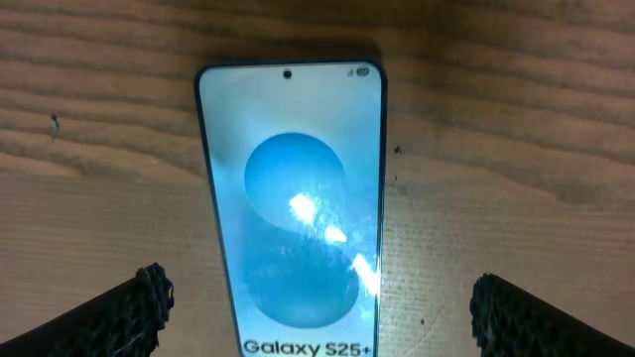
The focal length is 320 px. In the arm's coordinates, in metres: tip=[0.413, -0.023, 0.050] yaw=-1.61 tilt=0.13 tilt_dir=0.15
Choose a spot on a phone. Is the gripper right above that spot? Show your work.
Phone: pixel (292, 115)
Spot straight below the gripper: (320, 218)
Gap right in the image ≈ -0.012 m
Gap up in the image ≈ 0.046 m
Image right, in the arm's axes = (cos(yaw), sin(yaw)) = (cos(-1.61), sin(-1.61)) = (-0.039, -0.999)
Image up, in the arm's axes = (-sin(yaw), cos(yaw)) = (0.999, -0.039)
Move = gap right × image right + gap up × image up = -0.012 × (-0.039, -0.999) + 0.046 × (0.999, -0.039) = (0.046, 0.010) m
Target = tip + move = (0.413, -0.023) + (0.046, 0.010) = (0.459, -0.013) m
Length of the move = √(0.046² + 0.010²) = 0.047 m
Lined up (within 0.02 m)? 0.047 ≥ 0.02, so no
